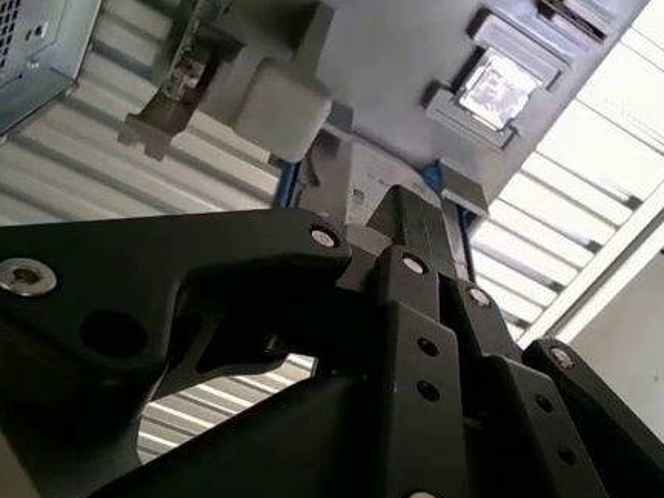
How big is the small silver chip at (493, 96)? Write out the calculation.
Real size ~ 3.6 cm
Endpoints: (478, 119), (515, 65)
Size in pixels = sqrt((515 - 478)**2 + (119 - 65)**2) = 65 px
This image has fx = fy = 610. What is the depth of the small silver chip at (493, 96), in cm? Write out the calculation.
Distance from the camera = focal length * real size / size in pixels = 610 * 3.6 / 65 = 33.8 cm
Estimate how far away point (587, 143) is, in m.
0.375
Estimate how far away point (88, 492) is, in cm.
6.3
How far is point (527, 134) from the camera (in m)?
0.362
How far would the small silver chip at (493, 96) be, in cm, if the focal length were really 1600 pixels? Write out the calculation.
Distance from the camera = focal length * real size / size in pixels = 1600 * 3.6 / 65 = 88.6 cm
